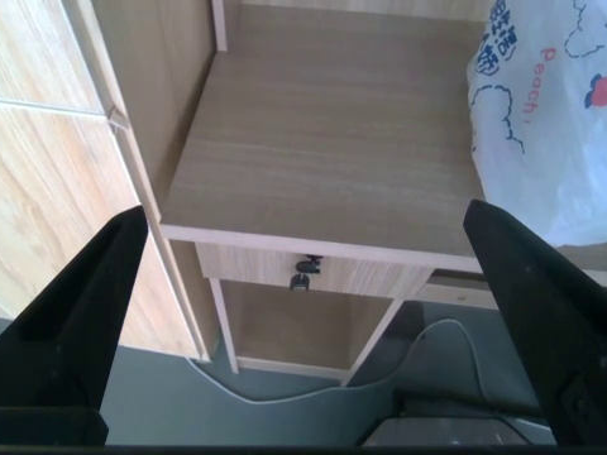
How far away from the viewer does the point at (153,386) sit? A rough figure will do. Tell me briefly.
The range from the camera to the point at (153,386) is 98 centimeters.
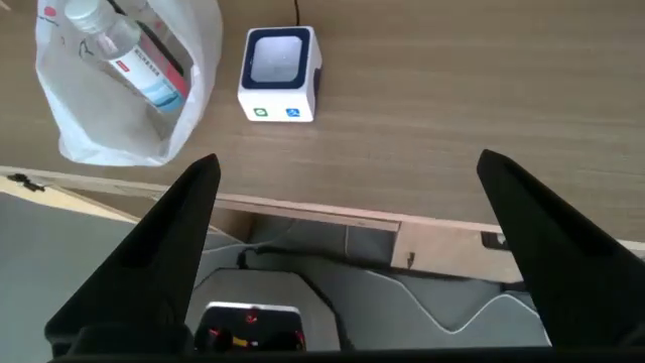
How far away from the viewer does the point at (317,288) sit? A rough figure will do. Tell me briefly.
The range from the camera to the point at (317,288) is 102 centimeters.
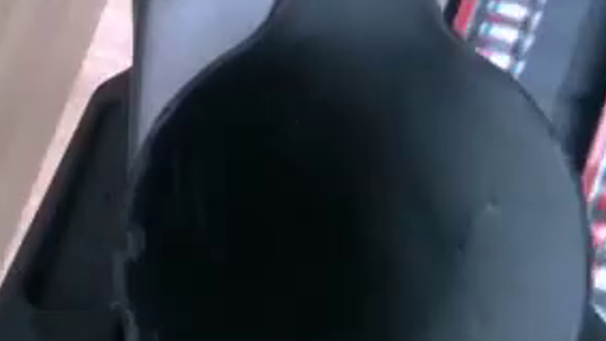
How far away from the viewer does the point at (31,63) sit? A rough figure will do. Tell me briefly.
The range from the camera to the point at (31,63) is 49 centimeters.
